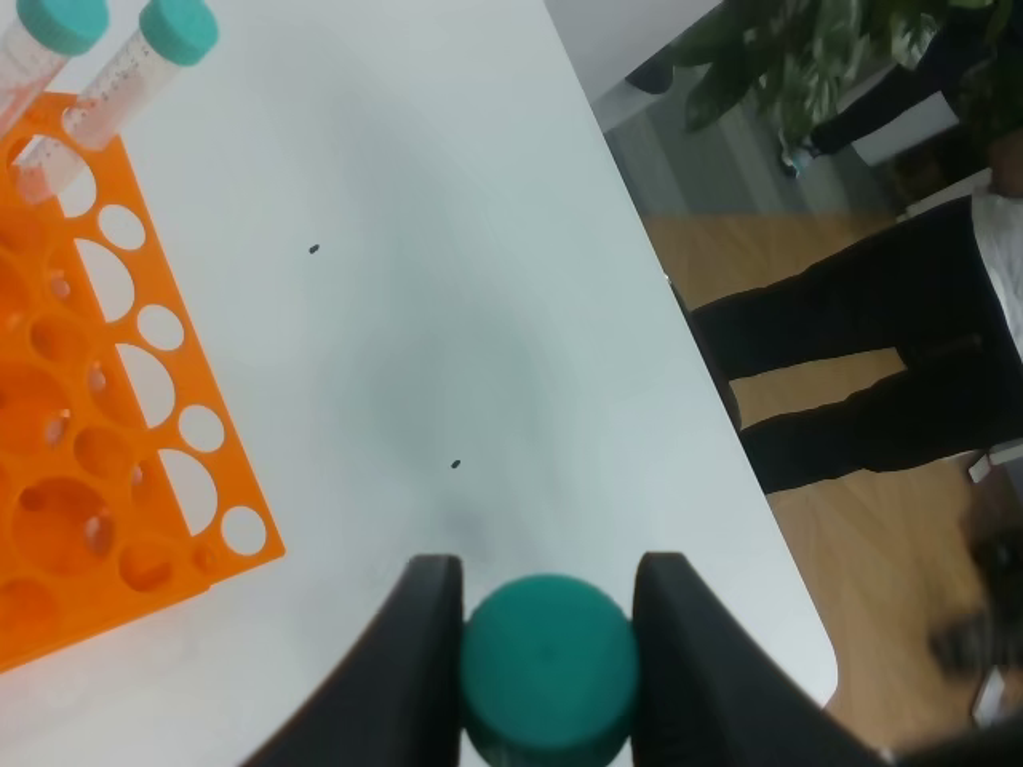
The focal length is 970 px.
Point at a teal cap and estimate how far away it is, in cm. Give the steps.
Pixel: (547, 662)
Endpoints: (461, 670), (638, 670)
Span in the image = 638 - 461 = 177 px
Physical span: about 2.0 cm
Depth = focal length * physical span / span in the image = 970 * 2.0 / 177 = 11.0 cm
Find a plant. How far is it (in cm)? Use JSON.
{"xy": [800, 66], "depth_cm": 166.0}
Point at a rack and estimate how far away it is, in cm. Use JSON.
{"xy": [96, 481], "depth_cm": 28.6}
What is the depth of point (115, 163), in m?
0.323
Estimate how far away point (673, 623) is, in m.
0.100
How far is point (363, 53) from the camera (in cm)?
55.6
